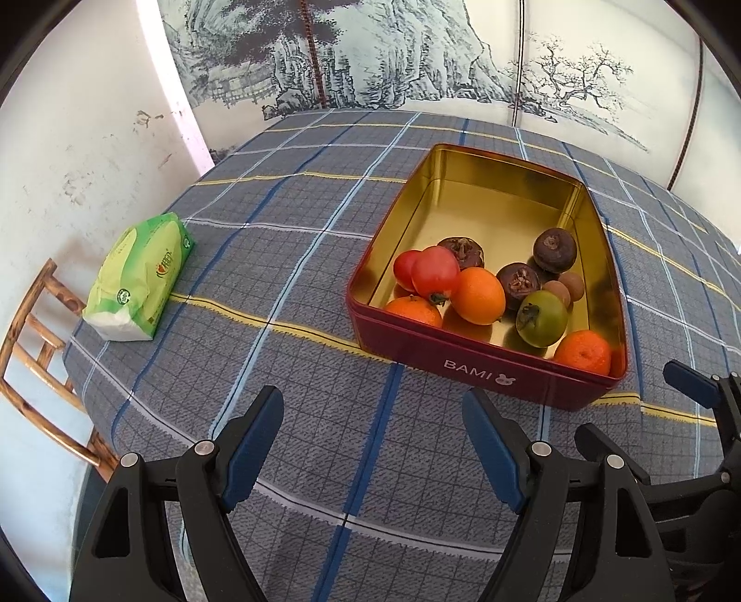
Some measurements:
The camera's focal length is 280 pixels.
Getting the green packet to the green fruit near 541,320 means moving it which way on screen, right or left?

Right.

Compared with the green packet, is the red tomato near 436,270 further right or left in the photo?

Right.

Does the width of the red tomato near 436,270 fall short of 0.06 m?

Yep.

